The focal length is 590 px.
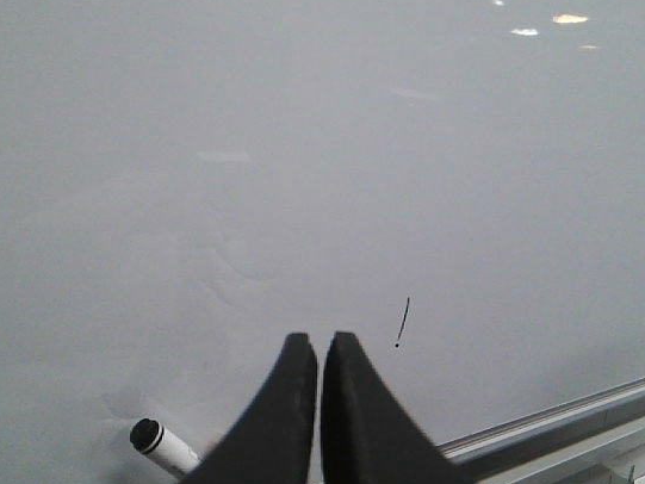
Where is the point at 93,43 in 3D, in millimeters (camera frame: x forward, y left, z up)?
(248, 98, 85)

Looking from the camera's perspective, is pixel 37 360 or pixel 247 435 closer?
pixel 247 435

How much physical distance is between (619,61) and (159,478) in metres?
0.418

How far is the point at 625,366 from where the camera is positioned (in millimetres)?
545

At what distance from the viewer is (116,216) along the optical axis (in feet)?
0.886

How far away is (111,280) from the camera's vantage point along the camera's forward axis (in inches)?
10.90

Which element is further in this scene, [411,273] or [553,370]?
[553,370]

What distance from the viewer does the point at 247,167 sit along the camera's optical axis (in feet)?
0.977

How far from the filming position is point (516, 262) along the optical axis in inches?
16.79

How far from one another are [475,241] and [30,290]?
0.883 ft

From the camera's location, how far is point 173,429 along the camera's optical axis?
12.44 inches

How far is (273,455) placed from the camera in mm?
74

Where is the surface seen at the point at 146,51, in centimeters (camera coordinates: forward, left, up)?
(25.9, 7.9, 8.5)

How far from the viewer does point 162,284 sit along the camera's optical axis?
0.290 metres

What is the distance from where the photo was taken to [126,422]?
0.300 metres

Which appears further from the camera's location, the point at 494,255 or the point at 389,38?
the point at 494,255

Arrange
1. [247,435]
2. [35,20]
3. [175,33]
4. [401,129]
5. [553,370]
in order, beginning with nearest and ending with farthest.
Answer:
[247,435]
[35,20]
[175,33]
[401,129]
[553,370]

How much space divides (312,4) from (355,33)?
0.098ft

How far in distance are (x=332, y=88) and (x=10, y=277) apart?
0.586ft

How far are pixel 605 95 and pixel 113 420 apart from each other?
39.5cm

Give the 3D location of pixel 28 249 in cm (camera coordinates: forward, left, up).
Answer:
(25.5, 12.7, -0.3)

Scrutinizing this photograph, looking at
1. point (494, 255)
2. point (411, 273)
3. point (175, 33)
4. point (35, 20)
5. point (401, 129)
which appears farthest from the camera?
point (494, 255)

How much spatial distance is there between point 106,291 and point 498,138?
0.260 metres
